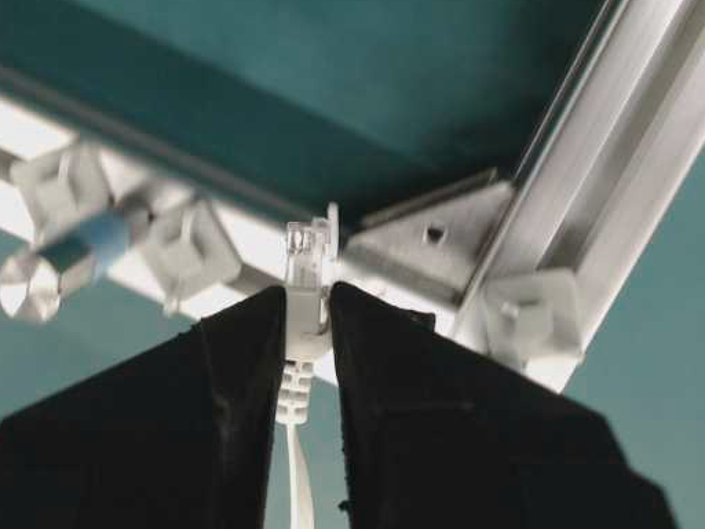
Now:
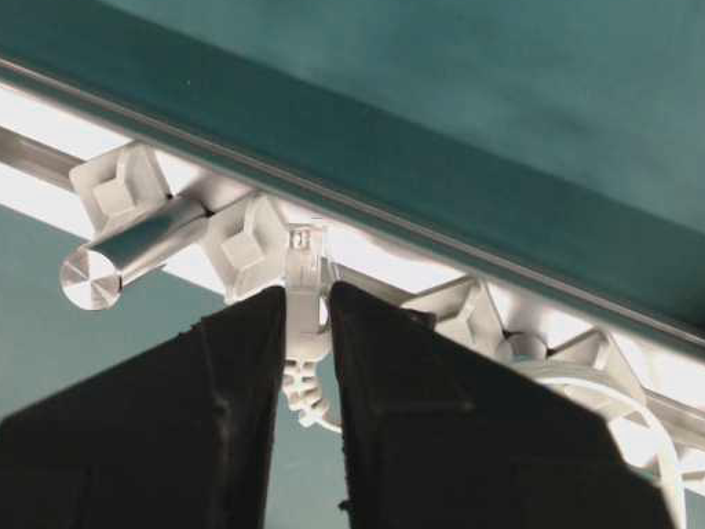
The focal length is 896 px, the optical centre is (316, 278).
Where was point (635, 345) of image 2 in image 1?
[233, 215]
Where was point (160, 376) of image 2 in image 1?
on the gripper
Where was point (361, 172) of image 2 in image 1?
[17, 49]
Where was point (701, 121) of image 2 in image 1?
[327, 11]
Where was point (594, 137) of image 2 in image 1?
[230, 22]
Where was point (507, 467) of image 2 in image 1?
on the gripper
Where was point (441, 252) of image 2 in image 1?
[59, 120]
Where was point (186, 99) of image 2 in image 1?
out of view
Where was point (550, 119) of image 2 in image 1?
[190, 2]
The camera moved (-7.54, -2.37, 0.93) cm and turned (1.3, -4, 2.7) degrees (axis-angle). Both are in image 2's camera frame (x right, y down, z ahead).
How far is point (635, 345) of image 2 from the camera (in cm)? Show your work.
Same point in image 1: (233, 215)
Lens distortion: small
Corrected for the turn = (233, 215) rotated by (-1.3, 4, -2.7) degrees = (293, 238)
Disparity in x = 293 − 635 = -342 px
Pixels from centre = 293 − 316 = -23 px
Depth = (focal length × move right − pixels from centre × move ahead) ÷ disparity = (896 × (-7.54) − (-23) × 0.93) ÷ (-342) = (-6755.84 − (-21.39)) ÷ (-342) = -6734.45 ÷ (-342) = 19.7 cm
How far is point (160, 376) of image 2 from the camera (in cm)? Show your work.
Same point in image 1: it moves with the camera, so can't triangulate
Estimated depth ≈ 9.7 cm
